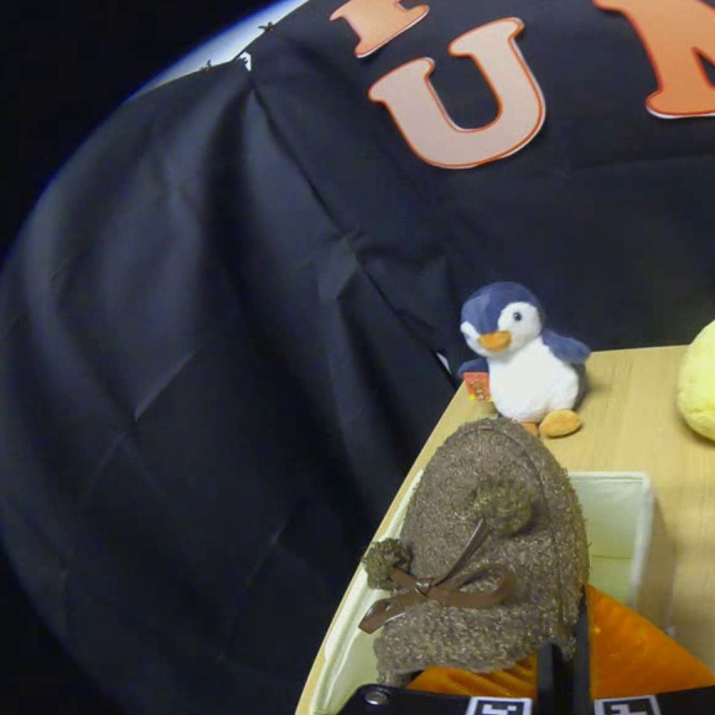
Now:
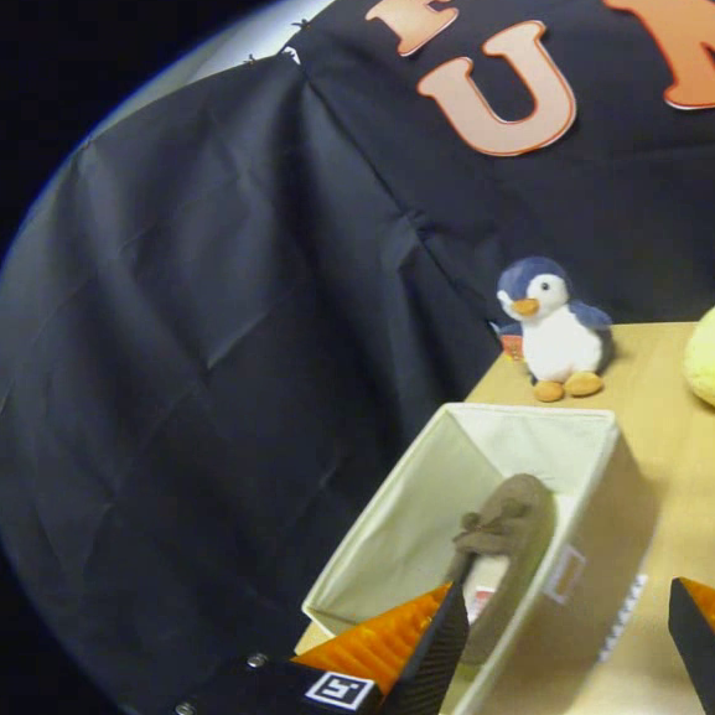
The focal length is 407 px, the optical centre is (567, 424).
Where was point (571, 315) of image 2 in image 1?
[545, 348]
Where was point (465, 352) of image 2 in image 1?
[414, 390]
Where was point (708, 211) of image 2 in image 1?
[680, 228]
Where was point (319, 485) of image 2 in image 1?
[270, 541]
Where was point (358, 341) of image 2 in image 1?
[296, 378]
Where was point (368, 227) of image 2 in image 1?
[304, 250]
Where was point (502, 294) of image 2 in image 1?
[467, 326]
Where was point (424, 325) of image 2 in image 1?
[365, 357]
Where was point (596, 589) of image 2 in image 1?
hidden
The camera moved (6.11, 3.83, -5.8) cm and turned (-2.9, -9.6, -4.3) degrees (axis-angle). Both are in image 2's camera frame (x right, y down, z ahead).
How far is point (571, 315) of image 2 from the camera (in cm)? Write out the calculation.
Match in image 1: (545, 348)
Lens distortion: too large to triangulate
Depth by eye ≈ 56.1 cm
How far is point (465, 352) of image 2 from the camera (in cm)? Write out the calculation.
Match in image 1: (414, 390)
Lens distortion: too large to triangulate
Depth by eye ≈ 106.9 cm
